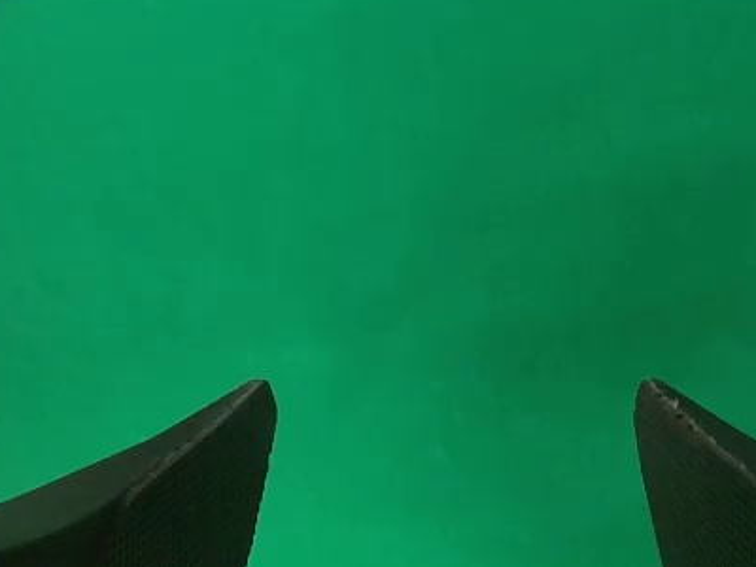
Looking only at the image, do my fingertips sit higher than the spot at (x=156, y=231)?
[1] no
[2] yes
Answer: [1]
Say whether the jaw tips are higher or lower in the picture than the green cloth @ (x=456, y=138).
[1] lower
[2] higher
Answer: [1]
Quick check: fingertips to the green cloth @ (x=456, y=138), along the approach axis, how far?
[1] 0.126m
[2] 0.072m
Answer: [1]
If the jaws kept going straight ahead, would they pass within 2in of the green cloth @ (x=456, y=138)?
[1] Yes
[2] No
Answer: [1]
